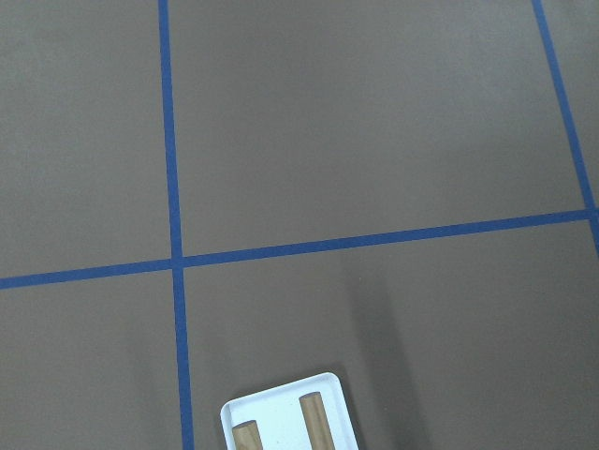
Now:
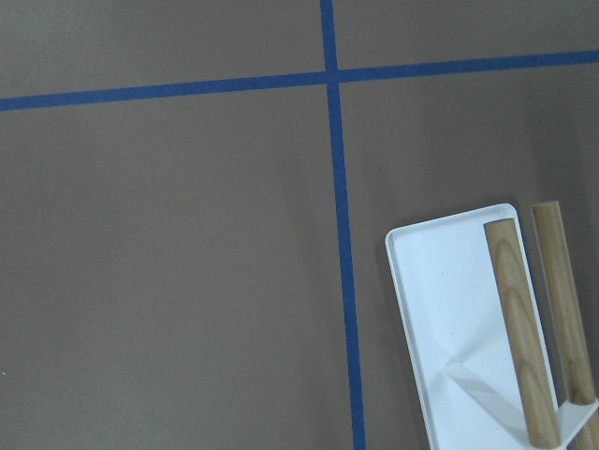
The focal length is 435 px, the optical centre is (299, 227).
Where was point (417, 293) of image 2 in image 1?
out of view
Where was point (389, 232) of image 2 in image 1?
[225, 405]
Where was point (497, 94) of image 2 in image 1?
[320, 272]
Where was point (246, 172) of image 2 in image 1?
[97, 350]
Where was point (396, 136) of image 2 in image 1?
[233, 313]
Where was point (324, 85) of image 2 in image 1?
[170, 270]
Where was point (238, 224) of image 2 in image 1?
[87, 401]
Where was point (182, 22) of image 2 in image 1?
[51, 221]
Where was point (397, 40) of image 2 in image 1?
[233, 230]
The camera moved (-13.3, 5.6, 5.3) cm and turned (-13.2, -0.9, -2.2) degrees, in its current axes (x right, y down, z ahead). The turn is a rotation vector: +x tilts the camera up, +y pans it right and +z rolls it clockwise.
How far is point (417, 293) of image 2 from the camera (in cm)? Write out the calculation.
In image 1: out of view, so can't triangulate
Depth by eye ≈ 34.9 cm
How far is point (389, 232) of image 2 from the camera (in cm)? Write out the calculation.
In image 1: (225, 405)
Lens distortion: small
Without the rotation = (225, 405) rotated by (13.2, 0.9, 2.2) degrees = (232, 293)
Disparity in x = 232 − 389 = -157 px
Pixels from centre = 232 − 299 = -67 px
Depth = (focal length × move right − pixels from centre × move ahead) / disparity = (435 × (-13.3) − (-67) × 5.3) / (-157) = (-5785.5 − (-355.1)) / (-157) = -5430.4 / (-157) = 34.6 cm
